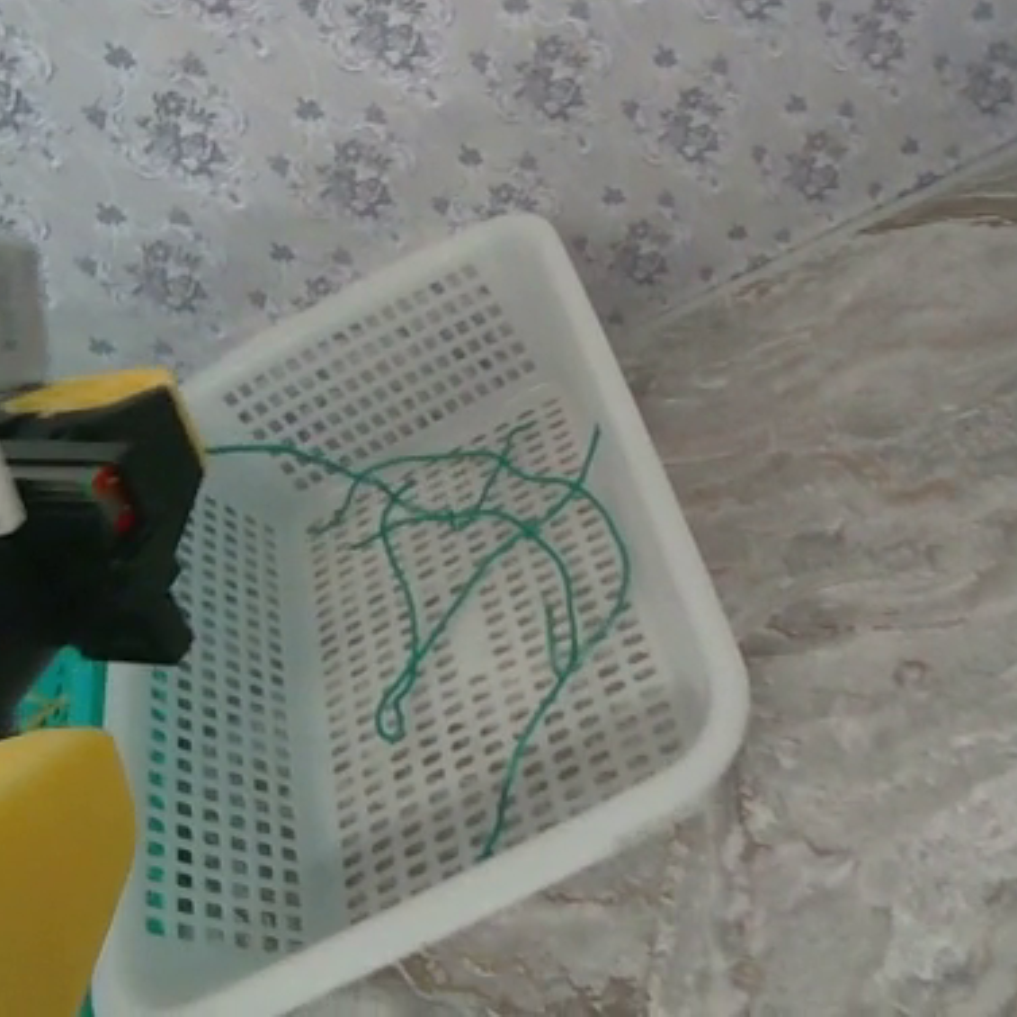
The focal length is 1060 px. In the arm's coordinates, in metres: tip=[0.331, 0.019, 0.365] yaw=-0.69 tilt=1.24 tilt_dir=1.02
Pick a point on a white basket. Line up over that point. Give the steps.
White basket: pixel (683, 575)
Where the gripper would land: below the picture
Offset right in the picture ≈ -0.076 m
Offset up in the picture ≈ 0.181 m
Picture right, in the arm's axes = (cos(yaw), sin(yaw)) = (cos(-0.69), sin(-0.69)) = (0.771, -0.637)
Picture up, in the arm's axes = (-sin(yaw), cos(yaw)) = (0.637, 0.771)
Move = offset right × picture right + offset up × picture up = -0.076 × (0.771, -0.637) + 0.181 × (0.637, 0.771) = (0.057, 0.188) m
New position = tip + move = (0.331, 0.019) + (0.057, 0.188) = (0.388, 0.207) m
Distance to move = √(0.057² + 0.188²) = 0.196 m
Already lined up (within 0.02 m)? 0.196 ≥ 0.02, so no
